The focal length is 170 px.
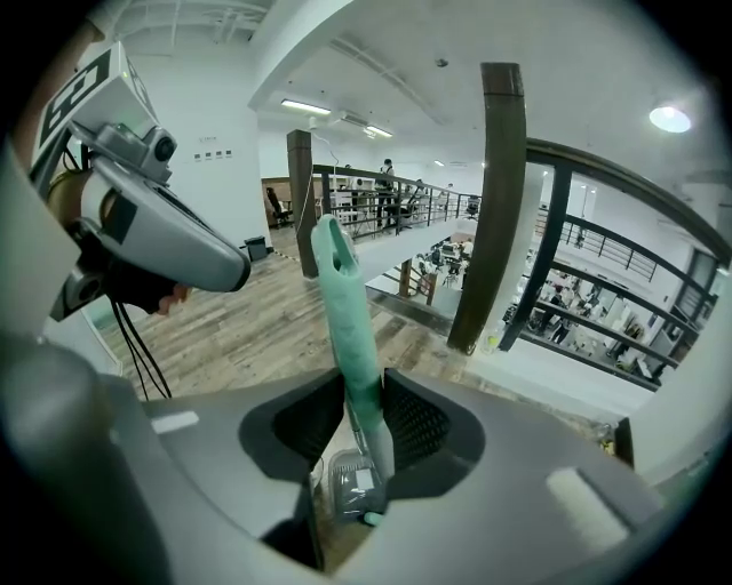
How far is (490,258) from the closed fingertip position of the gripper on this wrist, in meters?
0.706

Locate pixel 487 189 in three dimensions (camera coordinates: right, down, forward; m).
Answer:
(0.437, -0.345, 0.500)

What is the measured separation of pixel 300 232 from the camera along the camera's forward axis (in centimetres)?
142.5

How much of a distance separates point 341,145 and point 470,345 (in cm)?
589.5

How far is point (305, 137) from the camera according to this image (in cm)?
109.5

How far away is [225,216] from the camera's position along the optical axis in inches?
70.44

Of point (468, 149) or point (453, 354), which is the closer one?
point (453, 354)

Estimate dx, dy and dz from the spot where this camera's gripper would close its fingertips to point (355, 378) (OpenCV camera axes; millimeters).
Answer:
(0, 4, -10)

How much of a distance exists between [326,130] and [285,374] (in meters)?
5.913

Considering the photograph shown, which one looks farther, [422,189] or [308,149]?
[422,189]

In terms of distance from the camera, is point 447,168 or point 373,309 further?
point 447,168

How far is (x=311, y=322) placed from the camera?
3.590ft

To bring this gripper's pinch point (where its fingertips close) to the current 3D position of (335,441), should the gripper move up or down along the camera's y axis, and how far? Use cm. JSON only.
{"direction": "down", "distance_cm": 52.8}

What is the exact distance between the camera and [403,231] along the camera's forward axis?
2987 millimetres

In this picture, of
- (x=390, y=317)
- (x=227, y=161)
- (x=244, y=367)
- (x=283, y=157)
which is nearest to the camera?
(x=244, y=367)

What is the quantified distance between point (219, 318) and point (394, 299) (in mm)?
1363

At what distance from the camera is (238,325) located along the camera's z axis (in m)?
1.040

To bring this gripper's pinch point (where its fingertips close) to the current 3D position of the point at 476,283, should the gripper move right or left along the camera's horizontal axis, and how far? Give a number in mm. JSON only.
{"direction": "right", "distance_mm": 474}

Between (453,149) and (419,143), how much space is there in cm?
106.8

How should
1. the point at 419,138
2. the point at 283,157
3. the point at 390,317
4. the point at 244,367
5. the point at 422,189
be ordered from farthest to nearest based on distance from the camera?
the point at 419,138, the point at 283,157, the point at 422,189, the point at 390,317, the point at 244,367

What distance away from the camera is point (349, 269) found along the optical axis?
90 mm

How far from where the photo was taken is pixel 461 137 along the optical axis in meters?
3.691

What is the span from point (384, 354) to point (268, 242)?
242.2 centimetres

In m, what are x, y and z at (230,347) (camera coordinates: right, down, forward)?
(-0.817, 0.381, 0.855)

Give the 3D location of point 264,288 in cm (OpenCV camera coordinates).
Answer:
(-96.0, 3.4, 150.6)

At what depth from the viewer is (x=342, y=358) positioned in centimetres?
9.6

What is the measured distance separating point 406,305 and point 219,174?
260.9 centimetres
